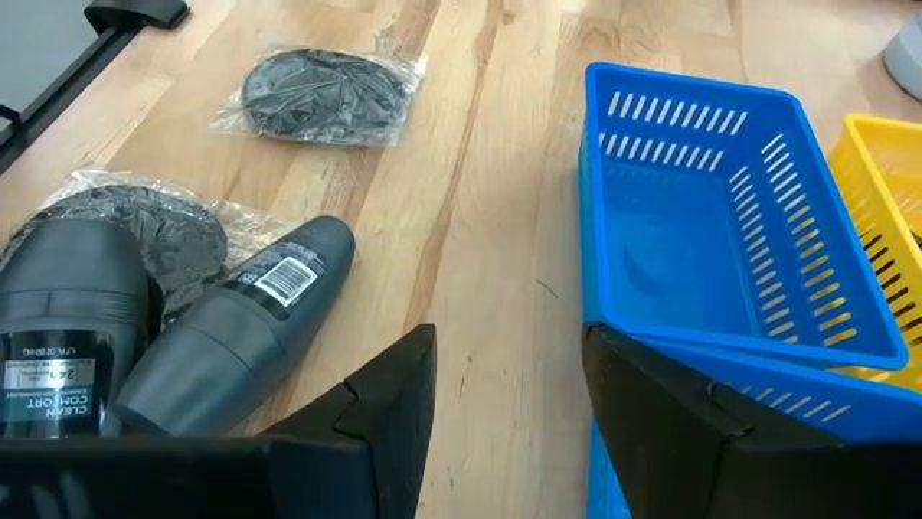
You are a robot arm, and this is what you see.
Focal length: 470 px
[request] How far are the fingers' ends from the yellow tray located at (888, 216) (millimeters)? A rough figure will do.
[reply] 193
